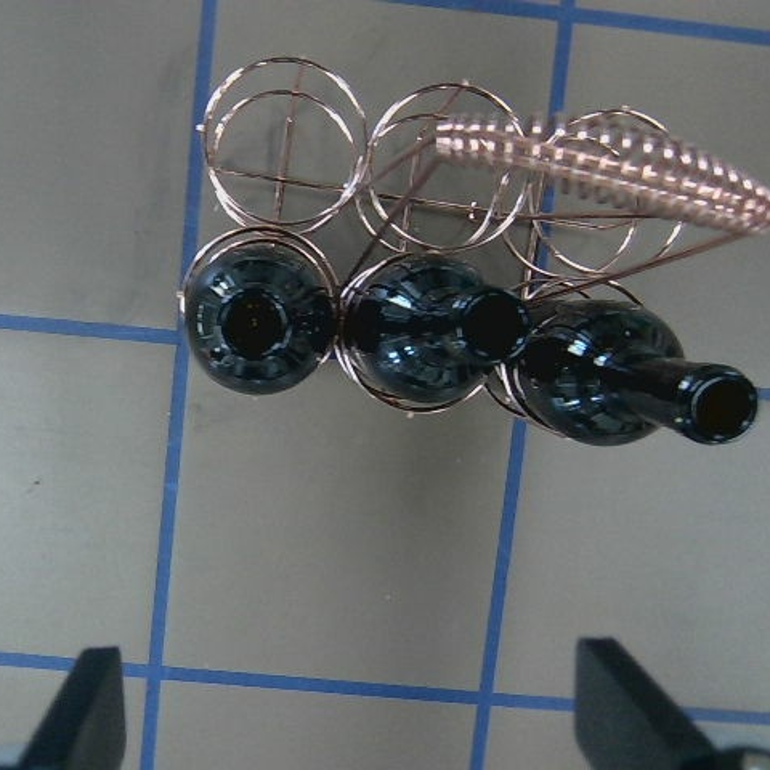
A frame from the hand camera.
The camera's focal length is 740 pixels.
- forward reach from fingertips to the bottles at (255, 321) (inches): 4.0
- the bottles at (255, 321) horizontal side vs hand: left
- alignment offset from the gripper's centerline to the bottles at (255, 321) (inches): 0.9 to the left / 2.8 up
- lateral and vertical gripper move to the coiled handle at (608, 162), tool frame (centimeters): 7.1 to the right / 11.3 up
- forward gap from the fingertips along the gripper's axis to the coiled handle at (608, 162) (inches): 1.6
